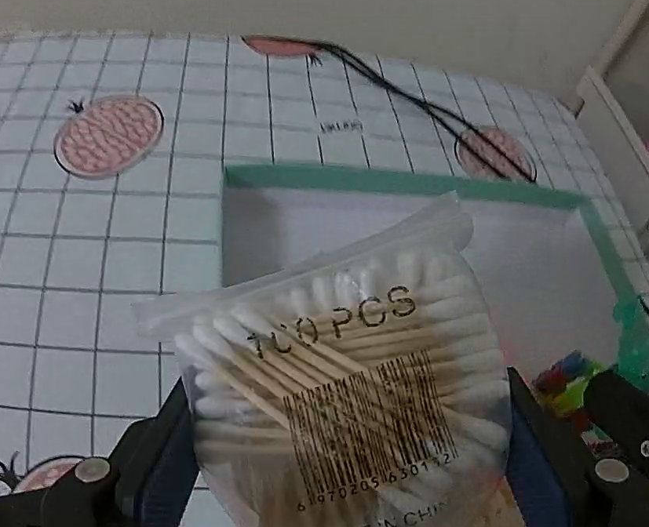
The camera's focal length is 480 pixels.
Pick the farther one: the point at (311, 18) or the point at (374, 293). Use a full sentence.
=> Measured from the camera, the farther of the point at (311, 18) and the point at (374, 293) is the point at (311, 18).
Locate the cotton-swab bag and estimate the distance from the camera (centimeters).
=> (350, 387), 10.8 centimeters
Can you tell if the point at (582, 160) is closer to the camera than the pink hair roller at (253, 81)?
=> I can't find the pink hair roller in this picture.
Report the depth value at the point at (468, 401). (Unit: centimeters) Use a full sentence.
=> The point at (468, 401) lies at roughly 10.9 centimeters from the camera.
